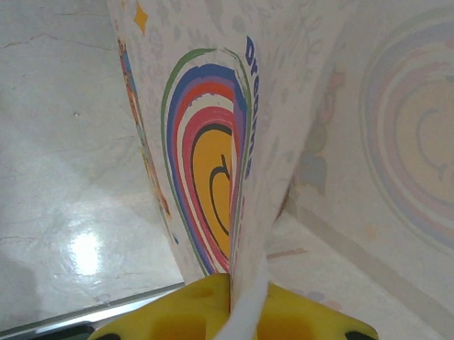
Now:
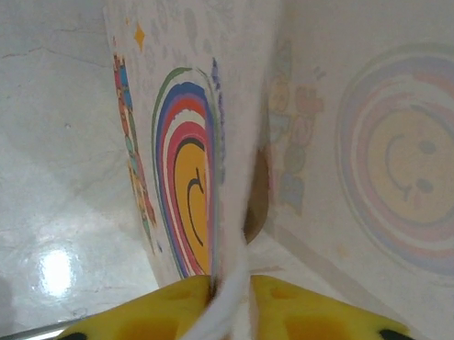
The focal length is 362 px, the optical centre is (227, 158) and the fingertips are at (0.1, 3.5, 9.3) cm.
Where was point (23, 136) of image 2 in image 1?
[32, 127]
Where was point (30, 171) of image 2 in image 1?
[43, 162]
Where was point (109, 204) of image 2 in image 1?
[125, 191]
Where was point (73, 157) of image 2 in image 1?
[85, 146]
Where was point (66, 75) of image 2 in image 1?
[71, 62]
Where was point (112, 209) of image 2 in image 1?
[128, 196]
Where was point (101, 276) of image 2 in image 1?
[121, 262]
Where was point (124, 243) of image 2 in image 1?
[142, 228]
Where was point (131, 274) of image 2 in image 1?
[151, 259]
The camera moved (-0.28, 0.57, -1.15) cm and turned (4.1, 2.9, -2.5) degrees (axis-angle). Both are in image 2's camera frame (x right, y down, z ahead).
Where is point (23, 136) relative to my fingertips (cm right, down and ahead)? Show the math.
Same point in image 1: (32, 127)
Lens distortion: small
Without the rotation = (32, 127) rotated by (-4.1, -2.9, 2.5) degrees = (10, 143)
Disparity in x = 10 − 23 = -13 px
Pixels from centre = 10 − 227 = -217 px
Depth = (focal length × move right − pixels from centre × move ahead) / disparity = (362 × (-0.28) − (-217) × (-1.15)) / (-13) = (-101.36 − 249.55) / (-13) = -350.91 / (-13) = 27.0 cm
Right of the camera ≈ -15.4 cm
Down from the camera ≈ -1.7 cm
From the fingertips = (right, down, depth) − fingertips = (-15.4, -1.7, 27.0) − (0.1, 3.5, 9.3) = (-15.5, -5.2, 17.7) cm
Between the fingers? no
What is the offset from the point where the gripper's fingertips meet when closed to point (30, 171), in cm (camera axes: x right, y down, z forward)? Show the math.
Same point in image 1: (43, 162)
Lens distortion: small
Without the rotation = (43, 162) rotated by (-4.1, -2.9, 2.5) degrees = (18, 180)
Disparity in x = 18 − 30 = -12 px
Pixels from centre = 18 − 227 = -209 px
Depth = (focal length × move right − pixels from centre × move ahead) / disparity = (362 × (-0.28) − (-209) × (-1.15)) / (-12) = (-101.36 − 240.35) / (-12) = -341.71 / (-12) = 28.5 cm
Right of the camera = (x − centre x) × depth / focal length = (30 − 227) × 28.5 / 362 = -15.5 cm
Down from the camera = (y − centre y) × depth / focal length = (171 − 158) × 28.5 / 362 = 1.0 cm
From the fingertips = (right, down, depth) − fingertips = (-15.5, 1.0, 28.5) − (0.1, 3.5, 9.3) = (-15.6, -2.5, 19.2) cm
Between the fingers? no
